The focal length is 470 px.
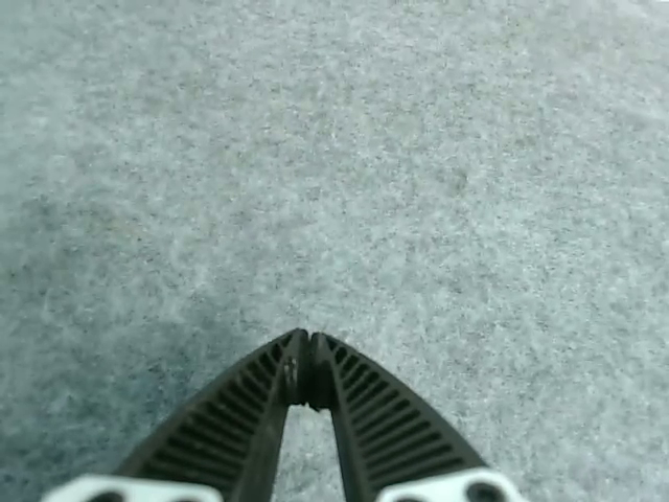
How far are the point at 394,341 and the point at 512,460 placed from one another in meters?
0.06

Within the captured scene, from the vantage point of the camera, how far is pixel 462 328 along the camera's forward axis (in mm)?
192

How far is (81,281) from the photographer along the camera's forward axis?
0.18 m

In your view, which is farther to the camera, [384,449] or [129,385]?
[129,385]

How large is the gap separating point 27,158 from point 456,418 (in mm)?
208

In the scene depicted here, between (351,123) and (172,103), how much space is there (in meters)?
0.09

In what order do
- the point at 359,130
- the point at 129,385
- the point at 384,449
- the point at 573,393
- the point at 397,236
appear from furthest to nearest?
the point at 359,130
the point at 397,236
the point at 573,393
the point at 129,385
the point at 384,449

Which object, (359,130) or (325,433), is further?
(359,130)

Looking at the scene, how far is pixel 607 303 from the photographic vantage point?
8.31 inches

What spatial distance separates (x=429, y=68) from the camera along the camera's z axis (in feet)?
0.94

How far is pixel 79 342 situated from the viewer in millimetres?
165

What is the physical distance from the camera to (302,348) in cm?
12.0

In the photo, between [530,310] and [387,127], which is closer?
[530,310]

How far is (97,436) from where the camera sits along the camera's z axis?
149mm

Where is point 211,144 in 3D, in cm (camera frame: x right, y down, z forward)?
(-6.4, -5.1, 22.6)

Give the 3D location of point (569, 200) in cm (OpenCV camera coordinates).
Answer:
(11.5, -2.6, 24.3)

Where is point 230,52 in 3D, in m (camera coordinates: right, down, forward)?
(-0.065, -0.111, 0.265)

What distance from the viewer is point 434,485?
7.3 cm

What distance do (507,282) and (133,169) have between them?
0.570 ft

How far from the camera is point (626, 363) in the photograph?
0.642ft

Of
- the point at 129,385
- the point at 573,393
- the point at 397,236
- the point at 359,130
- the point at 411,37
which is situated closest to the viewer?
the point at 129,385

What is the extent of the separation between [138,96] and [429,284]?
17.0cm

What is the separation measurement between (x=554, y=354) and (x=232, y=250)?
13.8cm
